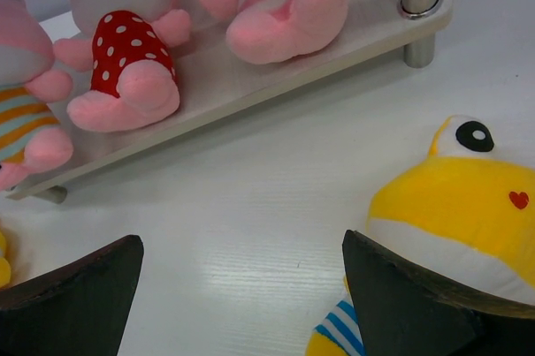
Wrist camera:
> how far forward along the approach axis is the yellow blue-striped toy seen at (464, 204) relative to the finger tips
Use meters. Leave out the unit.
0.037
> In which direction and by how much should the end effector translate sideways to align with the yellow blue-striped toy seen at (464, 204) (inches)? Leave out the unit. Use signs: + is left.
-4.8
